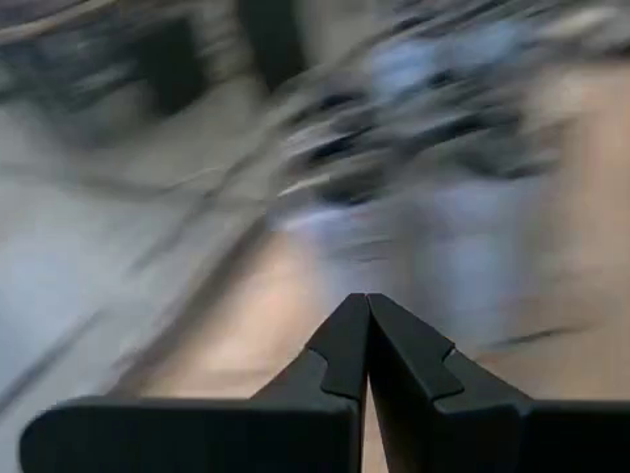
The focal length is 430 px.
The surface at (36, 360): more than 3m from the lens or not? (Y/N)

N.

Which has the larger distance to the camera, the surface at (106, 130) or the surface at (124, 166)?

The surface at (106, 130).

Calculate the distance from the surface at (124, 166) to the surface at (75, 21). A rough figure will do.

1.1m.

